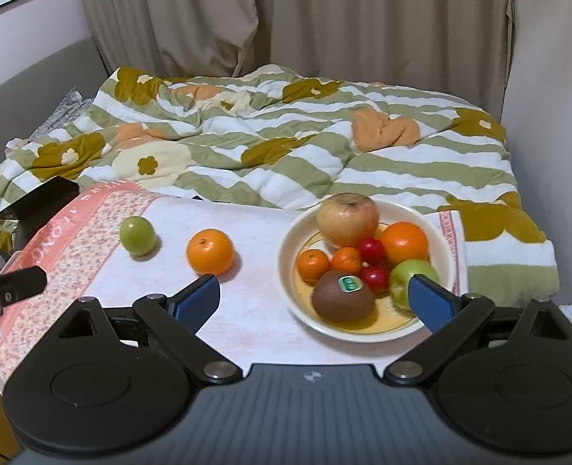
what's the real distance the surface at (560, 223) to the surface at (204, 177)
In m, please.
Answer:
I get 1.005 meters.
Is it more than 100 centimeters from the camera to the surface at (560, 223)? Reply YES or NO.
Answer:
NO.
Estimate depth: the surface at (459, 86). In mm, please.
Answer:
Maybe 1194 millimeters.
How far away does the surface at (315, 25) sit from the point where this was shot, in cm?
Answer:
The depth is 120.5 centimeters.
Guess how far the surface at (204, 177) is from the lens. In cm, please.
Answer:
Close to 83.5 centimeters.
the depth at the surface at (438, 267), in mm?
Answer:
I'd say 331 millimeters.
